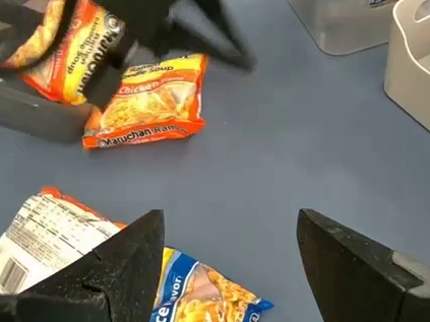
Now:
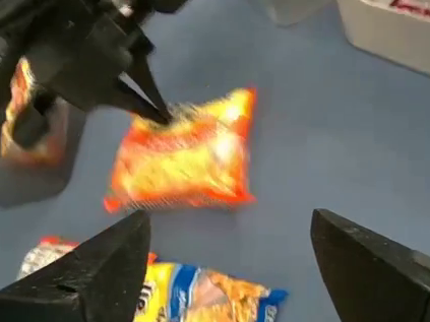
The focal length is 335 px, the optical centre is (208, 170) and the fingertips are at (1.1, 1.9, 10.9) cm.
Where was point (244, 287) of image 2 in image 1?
[237, 291]
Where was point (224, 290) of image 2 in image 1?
[219, 288]
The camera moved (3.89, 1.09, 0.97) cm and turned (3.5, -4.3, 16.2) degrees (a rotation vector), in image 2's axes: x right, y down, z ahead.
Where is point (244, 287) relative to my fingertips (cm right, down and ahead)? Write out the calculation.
Match in image 1: (237, 291)
Lens distortion: small
Without the rotation = (237, 291) rotated by (-3.5, 4.3, -16.2) degrees = (300, 299)
Disparity in x = 300 - 244 = 56 px
Pixels from centre = 300 - 208 = 92 px
Depth = (focal length · move right - pixels from centre · move ahead) / disparity = (335 · 3.89 - 92 · 0.97) / 56 = (1303.15 - 89.24) / 56 = 1213.91 / 56 = 21.7 cm
Right of the camera = (x - centre x) · depth / focal length = (244 - 208) · 21.7 / 335 = 2.3 cm
Down from the camera = (y - centre y) · depth / focal length = (287 - 170) · 21.7 / 335 = 7.6 cm
From the fingertips = (right, down, depth) - fingertips = (2.3, 7.6, 21.7) - (1.1, 1.9, 10.9) = (1.2, 5.7, 10.8) cm
Would the fingertips close on that exact spot? no
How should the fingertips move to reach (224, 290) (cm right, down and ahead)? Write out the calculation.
Match in image 1: (219, 288)
Lens distortion: small
Without the rotation = (219, 288) rotated by (-3.5, 4.3, -16.2) degrees = (281, 301)
Disparity in x = 281 - 224 = 57 px
Pixels from centre = 281 - 208 = 73 px
Depth = (focal length · move right - pixels from centre · move ahead) / disparity = (335 · 3.89 - 73 · 0.97) / 57 = (1303.15 - 70.81) / 57 = 1232.34 / 57 = 21.6 cm
Right of the camera = (x - centre x) · depth / focal length = (224 - 208) · 21.6 / 335 = 1.0 cm
Down from the camera = (y - centre y) · depth / focal length = (290 - 170) · 21.6 / 335 = 7.7 cm
From the fingertips = (right, down, depth) - fingertips = (1.0, 7.7, 21.6) - (1.1, 1.9, 10.9) = (-0.1, 5.8, 10.7) cm
Would the fingertips close on that exact spot? no
